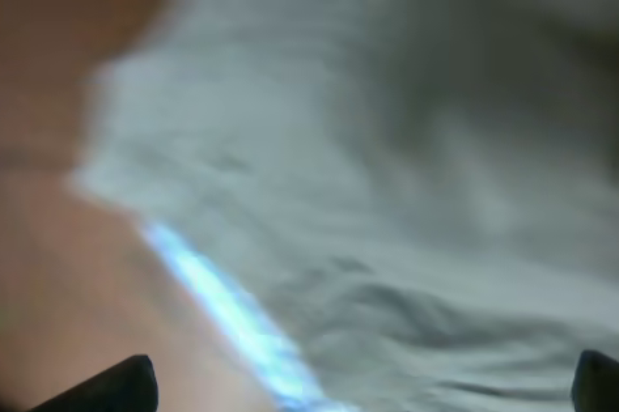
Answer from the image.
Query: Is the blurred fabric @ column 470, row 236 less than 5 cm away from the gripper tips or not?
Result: no
